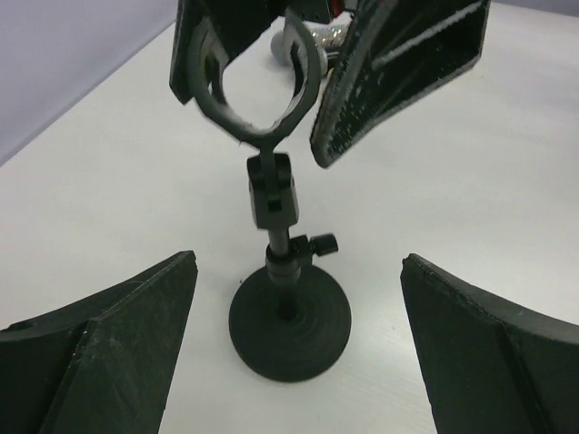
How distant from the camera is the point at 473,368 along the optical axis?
86 mm

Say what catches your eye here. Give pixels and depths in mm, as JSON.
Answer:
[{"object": "round-base stand", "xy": [289, 317], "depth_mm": 322}]

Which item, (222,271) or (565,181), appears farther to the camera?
(565,181)

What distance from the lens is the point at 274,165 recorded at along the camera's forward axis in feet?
0.48

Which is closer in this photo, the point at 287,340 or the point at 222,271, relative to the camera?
the point at 287,340

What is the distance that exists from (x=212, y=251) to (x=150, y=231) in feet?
0.26

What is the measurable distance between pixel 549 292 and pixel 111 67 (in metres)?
0.69

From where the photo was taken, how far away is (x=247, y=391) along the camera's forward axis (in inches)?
12.09

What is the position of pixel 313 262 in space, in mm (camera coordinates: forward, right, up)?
(371, 25, -48)

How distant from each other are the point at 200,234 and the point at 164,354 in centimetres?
28.5

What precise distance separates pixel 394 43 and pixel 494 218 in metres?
0.34

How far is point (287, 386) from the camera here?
0.31 metres

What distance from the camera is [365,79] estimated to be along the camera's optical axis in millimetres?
119

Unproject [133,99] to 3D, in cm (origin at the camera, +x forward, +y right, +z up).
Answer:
(53.0, -23.3, 17.6)

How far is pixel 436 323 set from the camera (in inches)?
4.27

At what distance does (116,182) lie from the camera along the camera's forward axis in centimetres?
44.4

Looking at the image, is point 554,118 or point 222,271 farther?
point 554,118

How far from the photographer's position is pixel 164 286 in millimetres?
117
